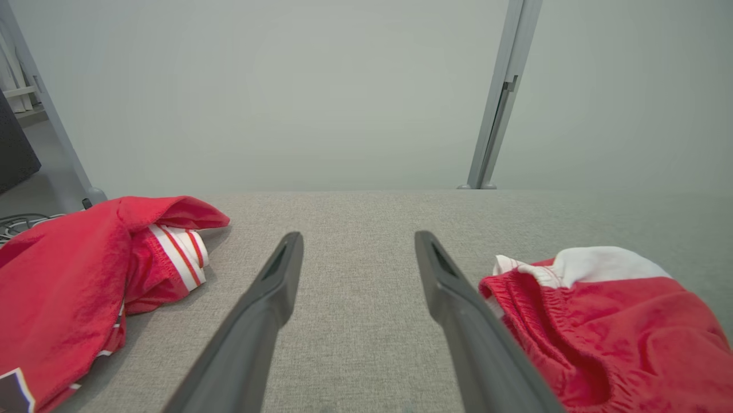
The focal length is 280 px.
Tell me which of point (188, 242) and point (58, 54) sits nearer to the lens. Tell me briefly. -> Should be point (188, 242).
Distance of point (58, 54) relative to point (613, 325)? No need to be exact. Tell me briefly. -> Close to 37 in.
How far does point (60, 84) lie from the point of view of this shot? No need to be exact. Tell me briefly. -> Approximately 22 in.
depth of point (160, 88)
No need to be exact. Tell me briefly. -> Estimated at 23 in.
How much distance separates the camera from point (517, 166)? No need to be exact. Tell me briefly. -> 29 in, roughly.
